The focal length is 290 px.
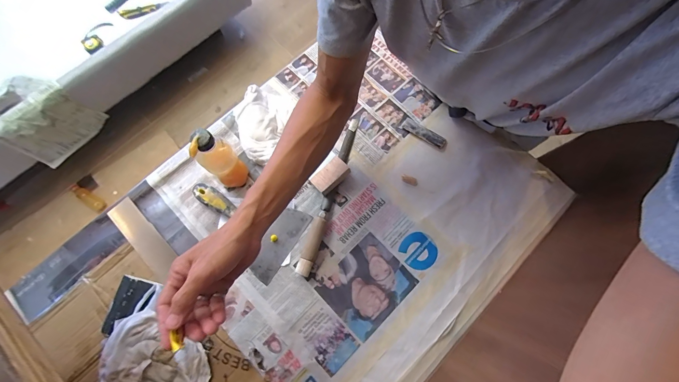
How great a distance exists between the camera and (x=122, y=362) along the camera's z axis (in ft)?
1.485

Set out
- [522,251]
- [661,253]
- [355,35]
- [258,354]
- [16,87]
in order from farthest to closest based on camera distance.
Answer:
[16,87] > [522,251] > [258,354] > [355,35] > [661,253]

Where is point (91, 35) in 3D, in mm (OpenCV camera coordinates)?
(-1056, -663, 1231)

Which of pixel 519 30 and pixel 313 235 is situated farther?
pixel 313 235

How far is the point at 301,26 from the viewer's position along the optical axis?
5.806 feet

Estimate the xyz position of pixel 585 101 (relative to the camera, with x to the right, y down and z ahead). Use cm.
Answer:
(16.5, -6.0, 19.4)

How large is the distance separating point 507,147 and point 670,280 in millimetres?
525

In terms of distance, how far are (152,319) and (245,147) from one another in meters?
0.329

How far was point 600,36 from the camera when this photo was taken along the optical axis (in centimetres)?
16.0

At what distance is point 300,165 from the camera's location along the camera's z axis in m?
0.396

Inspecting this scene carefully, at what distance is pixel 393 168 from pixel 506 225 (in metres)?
0.237

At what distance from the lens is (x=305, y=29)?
5.829 ft

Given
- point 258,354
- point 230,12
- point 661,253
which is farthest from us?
point 230,12

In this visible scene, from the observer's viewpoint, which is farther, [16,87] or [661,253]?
[16,87]

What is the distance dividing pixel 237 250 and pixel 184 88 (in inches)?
63.07

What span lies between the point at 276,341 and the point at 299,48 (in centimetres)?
170.8

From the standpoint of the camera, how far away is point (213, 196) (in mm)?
530

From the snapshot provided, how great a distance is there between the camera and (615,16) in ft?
0.490

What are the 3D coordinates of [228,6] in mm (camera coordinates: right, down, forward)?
(-552, -918, 1440)

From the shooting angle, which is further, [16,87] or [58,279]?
[16,87]

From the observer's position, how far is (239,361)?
481 millimetres

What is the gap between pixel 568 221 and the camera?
52.8cm

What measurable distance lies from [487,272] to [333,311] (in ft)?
0.934
